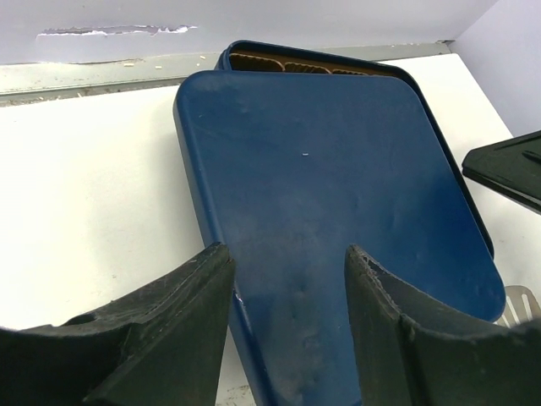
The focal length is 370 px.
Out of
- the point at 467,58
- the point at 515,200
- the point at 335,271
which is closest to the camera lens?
the point at 335,271

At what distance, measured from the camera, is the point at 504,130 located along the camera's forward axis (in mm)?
490

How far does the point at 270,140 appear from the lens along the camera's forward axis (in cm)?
19.2

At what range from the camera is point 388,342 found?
70 mm

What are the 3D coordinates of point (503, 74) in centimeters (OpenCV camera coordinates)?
(35.0, -19.3, 52.2)

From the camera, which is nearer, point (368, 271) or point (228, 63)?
point (368, 271)

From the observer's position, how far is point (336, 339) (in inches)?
6.48

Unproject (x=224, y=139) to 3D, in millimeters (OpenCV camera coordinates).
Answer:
(-22, -31, 183)

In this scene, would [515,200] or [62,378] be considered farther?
[515,200]

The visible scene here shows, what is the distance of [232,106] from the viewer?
0.191 meters

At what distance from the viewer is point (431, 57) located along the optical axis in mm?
481

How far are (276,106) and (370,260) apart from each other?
0.375 ft

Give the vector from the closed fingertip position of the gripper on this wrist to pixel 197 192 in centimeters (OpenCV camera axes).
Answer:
(-4.0, -2.4, 2.5)

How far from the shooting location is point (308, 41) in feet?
1.270

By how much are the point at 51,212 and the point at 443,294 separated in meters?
0.221

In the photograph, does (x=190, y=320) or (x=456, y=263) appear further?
(x=456, y=263)

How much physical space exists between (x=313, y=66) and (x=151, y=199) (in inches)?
5.82

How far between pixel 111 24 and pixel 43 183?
12.4cm

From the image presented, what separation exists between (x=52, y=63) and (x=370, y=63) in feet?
0.753

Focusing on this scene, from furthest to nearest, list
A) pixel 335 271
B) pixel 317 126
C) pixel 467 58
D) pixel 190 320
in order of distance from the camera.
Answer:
pixel 467 58 > pixel 317 126 > pixel 335 271 > pixel 190 320

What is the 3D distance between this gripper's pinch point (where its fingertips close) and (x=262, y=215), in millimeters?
30

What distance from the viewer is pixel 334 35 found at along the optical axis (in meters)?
0.397

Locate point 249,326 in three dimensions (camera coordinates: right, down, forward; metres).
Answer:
(-0.008, 0.051, 0.152)

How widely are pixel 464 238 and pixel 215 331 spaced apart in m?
0.178

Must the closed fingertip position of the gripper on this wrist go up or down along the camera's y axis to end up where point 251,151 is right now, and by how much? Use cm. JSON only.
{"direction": "up", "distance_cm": 4.4}

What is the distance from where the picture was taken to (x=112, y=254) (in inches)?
8.11

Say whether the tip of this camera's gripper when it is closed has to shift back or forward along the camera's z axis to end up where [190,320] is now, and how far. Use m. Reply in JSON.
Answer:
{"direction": "back", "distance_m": 0.055}
